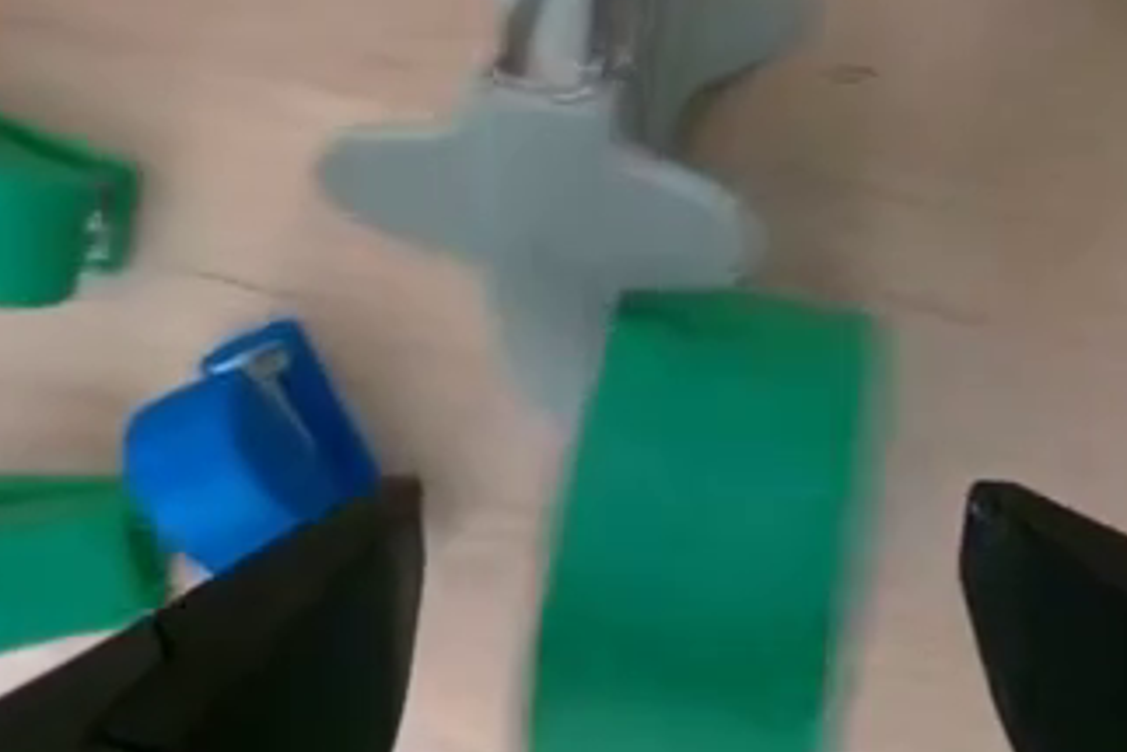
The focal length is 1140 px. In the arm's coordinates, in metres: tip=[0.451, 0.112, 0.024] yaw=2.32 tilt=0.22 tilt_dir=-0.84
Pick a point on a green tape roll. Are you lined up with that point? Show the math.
Green tape roll: pixel (701, 589)
Where the gripper would land: (711, 536)
Error right in the picture ≈ 0.001 m
Error up in the picture ≈ 0.004 m
Picture right, in the arm's axes = (cos(yaw), sin(yaw)) = (cos(2.32), sin(2.32)) = (-0.681, 0.732)
Picture up, in the arm's axes = (-sin(yaw), cos(yaw)) = (-0.732, -0.681)
Move = error right × picture right + error up × picture up = 0.001 × (-0.681, 0.732) + 0.004 × (-0.732, -0.681) = (-0.004, -0.002) m
Goal = tip + move = (0.451, 0.112) + (-0.004, -0.002) = (0.447, 0.110) m
Distance to move = √((-0.004)² + (-0.002)²) = 0.004 m
Lined up (within 0.02 m)? 0.004 < 0.02, so yes
